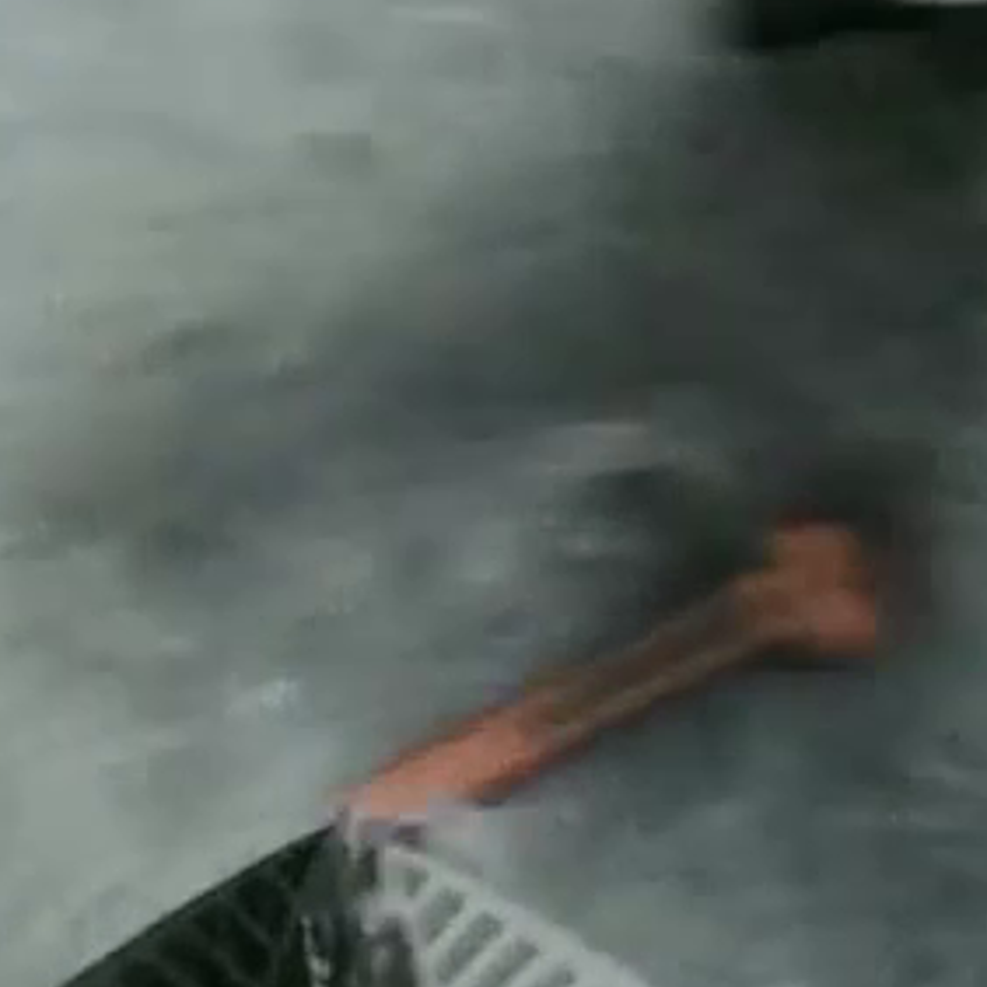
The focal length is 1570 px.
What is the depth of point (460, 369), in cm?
21.5
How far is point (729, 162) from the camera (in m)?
0.200
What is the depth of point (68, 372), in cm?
24.9
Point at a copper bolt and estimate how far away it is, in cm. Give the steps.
Position in the image: (642, 659)
Opposite edges: (395, 756), (871, 570)
Span in the image = sqrt((871 - 395)^2 + (756 - 570)^2) = 511 px
Physical span ≈ 6.6 cm
Distance from the camera = focal length * physical span / span in the image = 1570 * 6.6 / 511 = 20.3 cm
